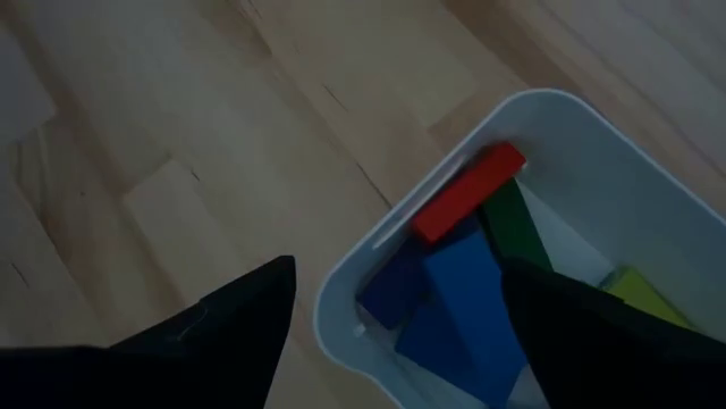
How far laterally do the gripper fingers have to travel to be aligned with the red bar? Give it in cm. 3.7 to the right
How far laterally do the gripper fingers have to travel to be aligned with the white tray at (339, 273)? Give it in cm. 2.1 to the left
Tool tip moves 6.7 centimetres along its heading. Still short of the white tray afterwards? no
